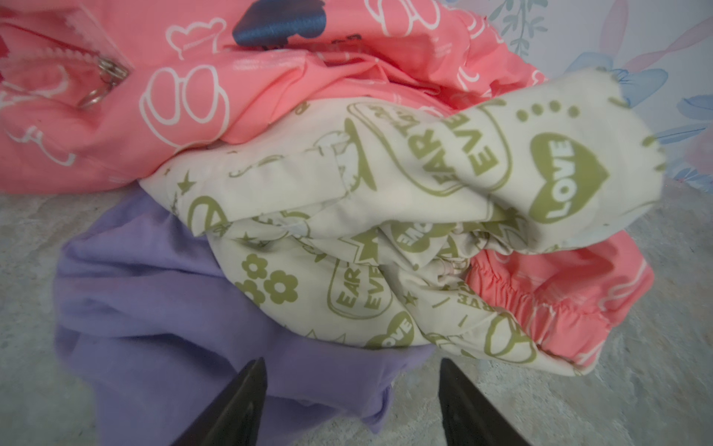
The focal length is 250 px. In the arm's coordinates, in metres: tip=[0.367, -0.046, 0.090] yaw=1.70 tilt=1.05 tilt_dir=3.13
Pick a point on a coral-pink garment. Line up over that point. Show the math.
Coral-pink garment: pixel (270, 77)
Going straight down, the gripper lands at: (334, 377)
Offset right in the image ≈ -0.046 m
Offset up in the image ≈ 0.110 m
Image right, in the arm's axes = (cos(yaw), sin(yaw)) = (cos(1.70), sin(1.70)) = (-0.129, 0.992)
Image up, in the arm's axes = (-sin(yaw), cos(yaw)) = (-0.992, -0.129)
Move = offset right * image right + offset up * image up = -0.046 * (-0.129, 0.992) + 0.110 * (-0.992, -0.129) = (-0.103, -0.060) m
New position = tip + move = (0.367, -0.046) + (-0.103, -0.060) = (0.264, -0.106) m
Length of the move = sqrt((-0.103)^2 + (-0.060)^2) = 0.119 m
Already lined up (within 0.02 m)? 0.119 >= 0.02, so no
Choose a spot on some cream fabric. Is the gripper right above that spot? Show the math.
Cream fabric: pixel (385, 216)
Going straight down, the gripper lands at: (334, 377)
Offset right in the image ≈ 0.004 m
Offset up in the image ≈ 0.043 m
Image right, in the arm's axes = (cos(yaw), sin(yaw)) = (cos(1.70), sin(1.70)) = (-0.129, 0.992)
Image up, in the arm's axes = (-sin(yaw), cos(yaw)) = (-0.992, -0.129)
Move = offset right * image right + offset up * image up = 0.004 * (-0.129, 0.992) + 0.043 * (-0.992, -0.129) = (-0.043, -0.002) m
New position = tip + move = (0.367, -0.046) + (-0.043, -0.002) = (0.324, -0.048) m
Length of the move = sqrt((-0.043)^2 + (-0.002)^2) = 0.043 m
Lined up (within 0.02 m)? 0.043 >= 0.02, so no
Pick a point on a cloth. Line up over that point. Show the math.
Cloth: pixel (165, 309)
Going straight down, the gripper lands at: (334, 377)
Offset right in the image ≈ -0.078 m
Offset up in the image ≈ 0.024 m
Image right, in the arm's axes = (cos(yaw), sin(yaw)) = (cos(1.70), sin(1.70)) = (-0.129, 0.992)
Image up, in the arm's axes = (-sin(yaw), cos(yaw)) = (-0.992, -0.129)
Move = offset right * image right + offset up * image up = -0.078 * (-0.129, 0.992) + 0.024 * (-0.992, -0.129) = (-0.014, -0.080) m
New position = tip + move = (0.367, -0.046) + (-0.014, -0.080) = (0.353, -0.126) m
Length of the move = sqrt((-0.014)^2 + (-0.080)^2) = 0.081 m
Already lined up (within 0.02 m)? 0.081 >= 0.02, so no
